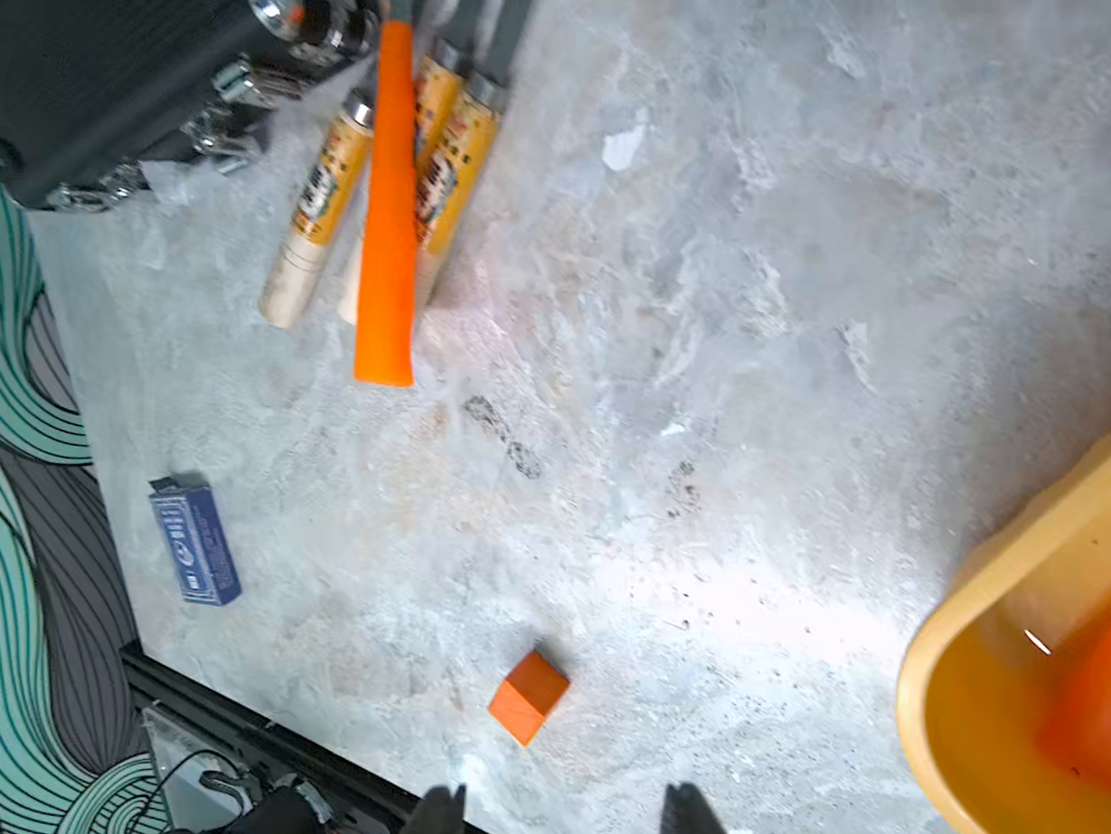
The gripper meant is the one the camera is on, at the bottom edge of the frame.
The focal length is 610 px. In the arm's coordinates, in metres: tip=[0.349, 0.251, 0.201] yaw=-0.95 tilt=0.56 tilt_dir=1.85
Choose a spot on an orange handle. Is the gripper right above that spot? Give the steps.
Orange handle: pixel (391, 241)
Where the gripper would land: (792, 482)
Gap right in the image ≈ -0.175 m
Gap up in the image ≈ 0.091 m
Image right, in the arm's axes = (cos(yaw), sin(yaw)) = (cos(-0.95), sin(-0.95)) = (0.582, -0.813)
Image up, in the arm's axes = (-sin(yaw), cos(yaw)) = (0.813, 0.582)
Move = gap right × image right + gap up × image up = -0.175 × (0.582, -0.813) + 0.091 × (0.813, 0.582) = (-0.028, 0.195) m
Target = tip + move = (0.349, 0.251) + (-0.028, 0.195) = (0.321, 0.446) m
Length of the move = √((-0.028)² + 0.195²) = 0.197 m
Lined up (within 0.02 m)? 0.197 ≥ 0.02, so no
